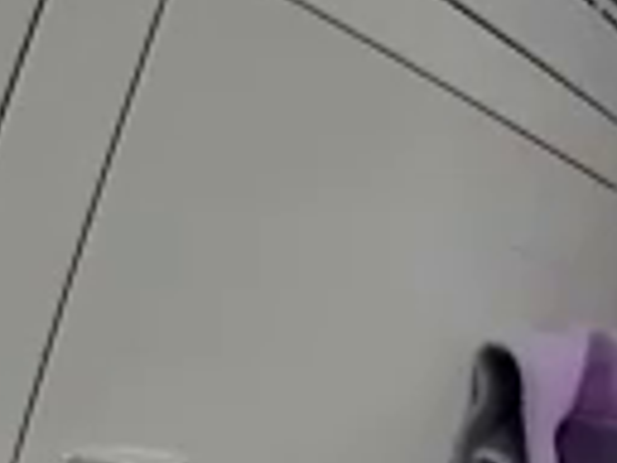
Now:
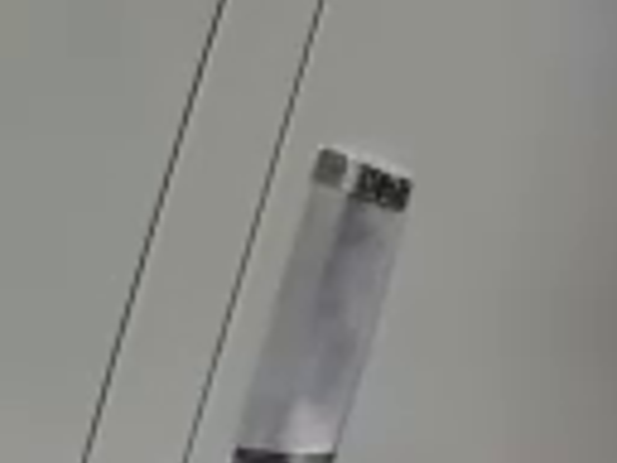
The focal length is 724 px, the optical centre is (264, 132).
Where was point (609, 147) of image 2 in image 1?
[445, 361]
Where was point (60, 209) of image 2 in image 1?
out of view
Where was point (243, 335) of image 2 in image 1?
out of view
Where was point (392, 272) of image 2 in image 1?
out of view
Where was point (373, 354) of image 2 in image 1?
out of view
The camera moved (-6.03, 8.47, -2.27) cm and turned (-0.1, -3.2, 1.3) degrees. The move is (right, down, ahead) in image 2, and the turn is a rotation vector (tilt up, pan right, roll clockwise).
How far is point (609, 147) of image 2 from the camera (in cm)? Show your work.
Match in image 1: (445, 361)
Lens distortion: too large to triangulate
Depth ≈ 30.2 cm
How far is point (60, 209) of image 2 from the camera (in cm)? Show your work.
Match in image 1: out of view, so can't triangulate
Depth ≈ 17.8 cm
